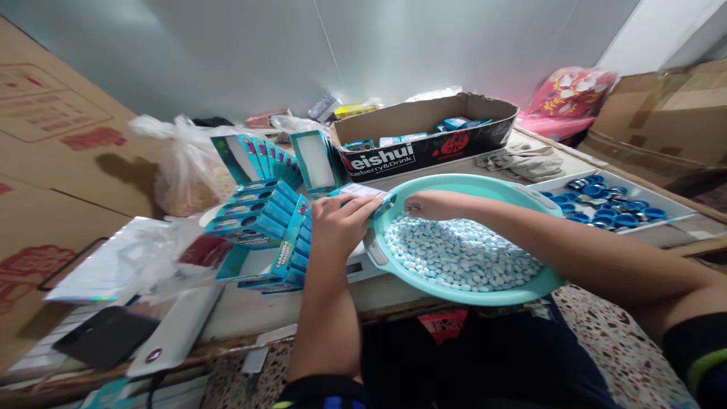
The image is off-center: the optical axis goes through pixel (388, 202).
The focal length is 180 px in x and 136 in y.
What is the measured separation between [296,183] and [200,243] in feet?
1.035

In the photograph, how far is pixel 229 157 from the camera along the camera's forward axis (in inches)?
19.54

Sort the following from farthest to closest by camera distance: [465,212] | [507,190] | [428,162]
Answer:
1. [428,162]
2. [507,190]
3. [465,212]

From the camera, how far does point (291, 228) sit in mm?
333

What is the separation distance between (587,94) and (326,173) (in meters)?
1.408

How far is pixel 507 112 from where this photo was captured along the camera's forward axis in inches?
20.05

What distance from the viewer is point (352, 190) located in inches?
12.81

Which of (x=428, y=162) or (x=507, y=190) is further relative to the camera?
(x=428, y=162)

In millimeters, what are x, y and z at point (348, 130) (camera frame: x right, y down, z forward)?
(-151, -365, 688)

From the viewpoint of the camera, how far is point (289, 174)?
0.586m

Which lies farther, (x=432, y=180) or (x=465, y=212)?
(x=432, y=180)

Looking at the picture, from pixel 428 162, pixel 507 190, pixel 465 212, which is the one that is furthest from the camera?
pixel 428 162

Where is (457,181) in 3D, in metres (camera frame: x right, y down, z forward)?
(0.148, -0.059, 0.386)

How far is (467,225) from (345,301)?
275 millimetres

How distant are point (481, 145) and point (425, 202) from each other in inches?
15.75

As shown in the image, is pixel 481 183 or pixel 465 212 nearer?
pixel 465 212

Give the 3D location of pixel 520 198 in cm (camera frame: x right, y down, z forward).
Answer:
(24.7, -1.0, 33.7)

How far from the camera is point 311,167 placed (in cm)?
55.9

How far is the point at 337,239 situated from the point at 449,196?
0.188 metres

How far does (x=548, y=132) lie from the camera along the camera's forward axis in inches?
42.18

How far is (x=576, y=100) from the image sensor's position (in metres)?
0.961

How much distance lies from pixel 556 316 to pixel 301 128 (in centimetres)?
115.5

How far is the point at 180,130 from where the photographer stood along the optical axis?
521 millimetres
